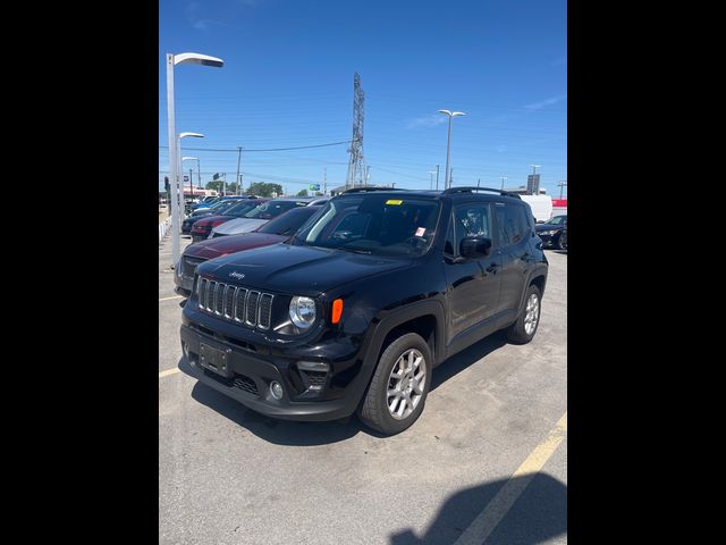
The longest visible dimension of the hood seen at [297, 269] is 1.6 meters.
